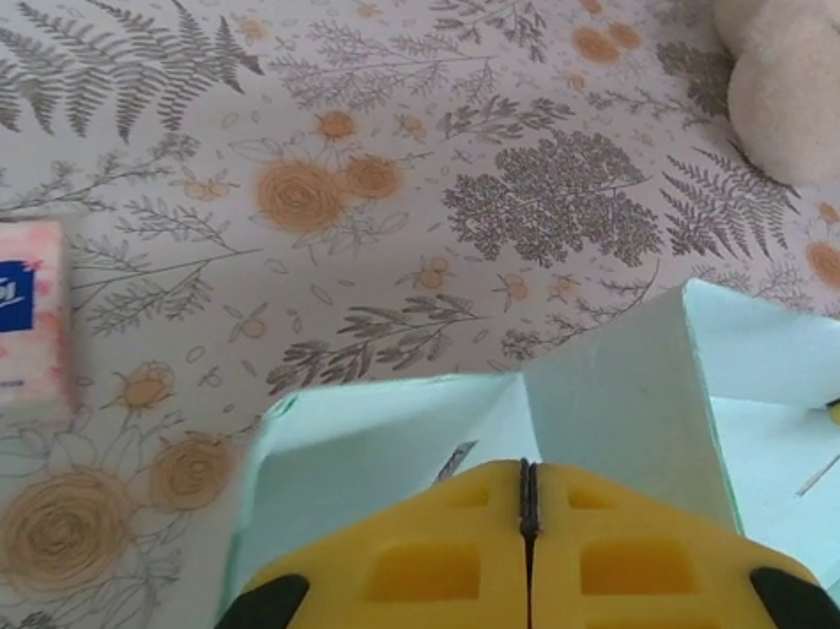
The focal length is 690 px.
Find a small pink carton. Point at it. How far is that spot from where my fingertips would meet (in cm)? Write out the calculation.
Where the fingertips would meet: pixel (528, 496), depth ≈ 9.4 cm
Small pink carton: pixel (4, 269), depth ≈ 24.4 cm
Forward = object depth - fingertip depth = 24.4 - 9.4 = 15.0 cm
Right of the fingertips ≈ -18.5 cm
Down from the fingertips ≈ -2.6 cm
Total distance = √(forward² + right² + down²) = √(15.0² + (-18.5)² + (-2.6)²) = 24.0 cm
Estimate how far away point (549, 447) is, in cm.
11.4
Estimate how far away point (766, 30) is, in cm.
47.6
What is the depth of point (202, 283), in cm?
30.1
